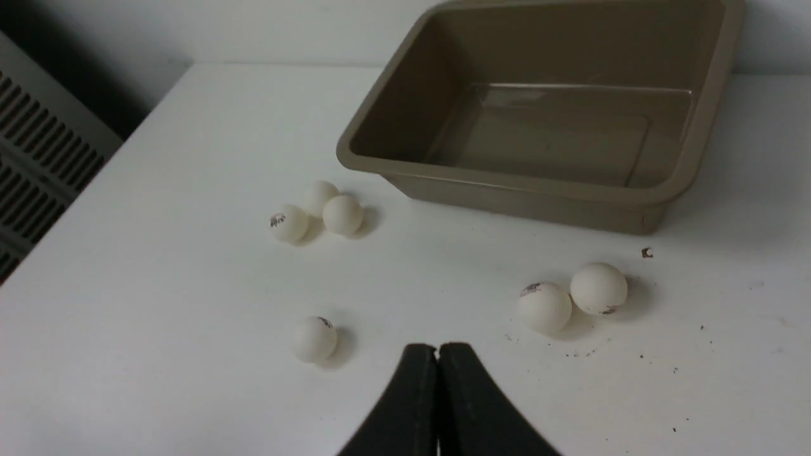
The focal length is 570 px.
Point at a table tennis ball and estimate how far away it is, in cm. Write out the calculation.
Location: (598, 287)
Opposite edges: (570, 288), (627, 288)
Span in the image = 627 − 570 = 57 px
Physical span ≈ 4.0 cm
Depth = focal length × physical span / span in the image = 570 × 4.0 / 57 = 40.0 cm
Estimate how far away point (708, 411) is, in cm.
37.6
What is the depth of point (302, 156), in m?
0.694
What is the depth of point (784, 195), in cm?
44.2
